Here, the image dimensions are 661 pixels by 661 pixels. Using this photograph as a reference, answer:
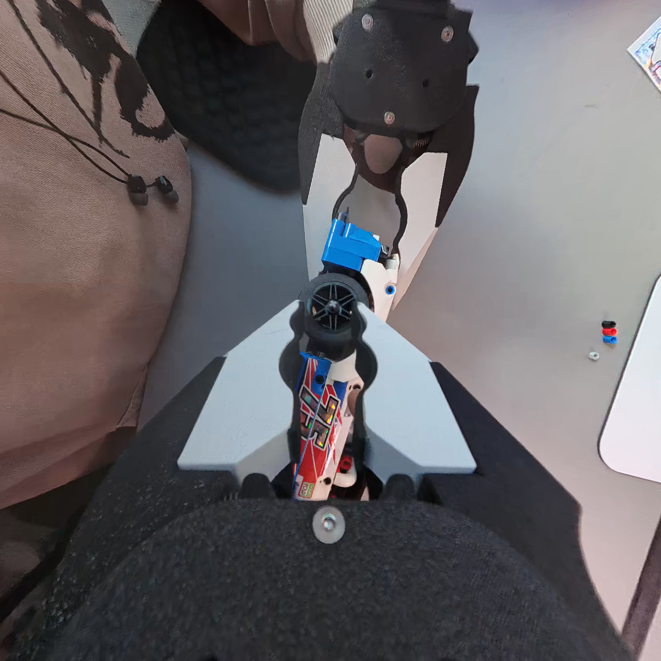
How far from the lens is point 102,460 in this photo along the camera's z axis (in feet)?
0.948

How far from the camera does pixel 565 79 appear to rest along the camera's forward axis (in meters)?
0.266

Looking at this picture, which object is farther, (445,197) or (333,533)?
(445,197)

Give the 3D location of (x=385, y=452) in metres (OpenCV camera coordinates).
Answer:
(0.014, 0.030, 0.068)

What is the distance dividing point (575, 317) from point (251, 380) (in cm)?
34.6

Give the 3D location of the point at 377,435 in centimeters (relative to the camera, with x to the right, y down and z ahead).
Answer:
(1.2, 2.6, 7.0)

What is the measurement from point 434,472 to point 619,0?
1.527ft

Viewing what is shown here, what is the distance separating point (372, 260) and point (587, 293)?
0.898 ft

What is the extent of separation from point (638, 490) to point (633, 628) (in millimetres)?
168

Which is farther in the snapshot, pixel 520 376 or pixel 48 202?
pixel 520 376

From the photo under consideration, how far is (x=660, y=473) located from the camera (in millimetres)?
301

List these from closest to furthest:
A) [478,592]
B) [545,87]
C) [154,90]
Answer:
[478,592], [154,90], [545,87]

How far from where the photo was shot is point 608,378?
295 mm

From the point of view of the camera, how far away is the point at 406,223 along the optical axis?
17.8 cm

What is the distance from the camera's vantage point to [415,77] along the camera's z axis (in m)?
0.147

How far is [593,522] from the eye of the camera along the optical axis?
308 mm

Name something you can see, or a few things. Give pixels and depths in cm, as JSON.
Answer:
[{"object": "wheel", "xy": [331, 307], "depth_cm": 15.4}, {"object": "white board", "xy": [632, 393], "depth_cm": 29.3}, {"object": "car", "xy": [321, 411], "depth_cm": 16.8}]

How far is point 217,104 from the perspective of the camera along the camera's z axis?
0.244 metres
